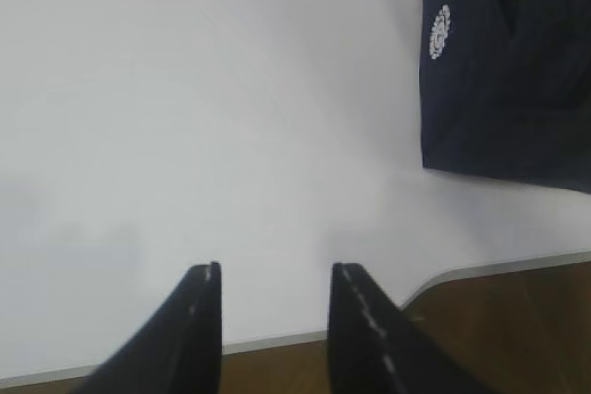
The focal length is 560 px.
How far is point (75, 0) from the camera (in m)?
0.512
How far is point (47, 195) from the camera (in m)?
0.391
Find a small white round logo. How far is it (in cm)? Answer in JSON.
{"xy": [441, 30], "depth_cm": 37.5}
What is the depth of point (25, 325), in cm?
33.8
